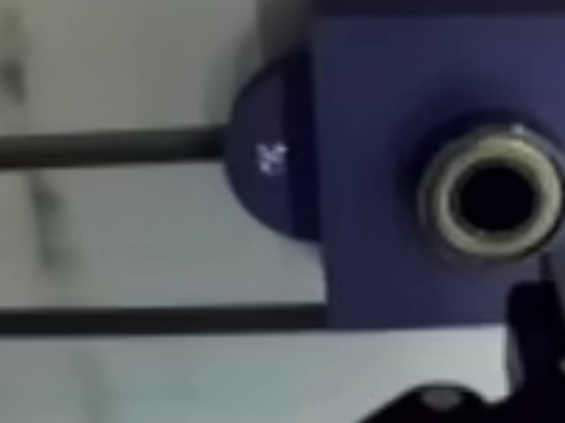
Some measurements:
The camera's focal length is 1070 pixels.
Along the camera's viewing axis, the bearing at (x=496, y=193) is 223 mm out.
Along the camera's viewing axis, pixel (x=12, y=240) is 271 mm out.
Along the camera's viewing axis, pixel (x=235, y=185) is 248 mm out.
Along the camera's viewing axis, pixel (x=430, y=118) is 221 mm out.
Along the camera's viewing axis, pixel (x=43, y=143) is 265 mm out.
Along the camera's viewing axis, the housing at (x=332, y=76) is 218 mm out.
